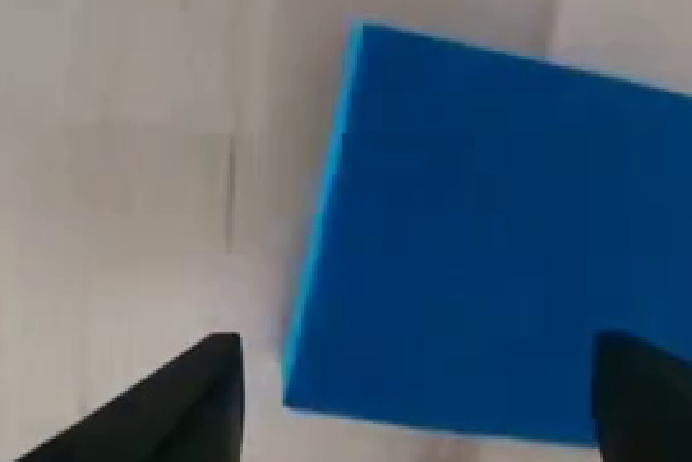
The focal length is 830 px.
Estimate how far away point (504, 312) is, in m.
0.14
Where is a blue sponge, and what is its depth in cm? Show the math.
Pixel: (560, 202)
Endpoints: (574, 444), (651, 87)
Size in the image = √((651 − 574)² + (444 − 87)²) = 365 px
Physical size ≈ 6.4 cm
Distance = focal length × physical size / size in the image = 830 × 6.4 / 365 = 14.6 cm
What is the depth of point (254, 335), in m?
0.15
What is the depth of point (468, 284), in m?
0.14
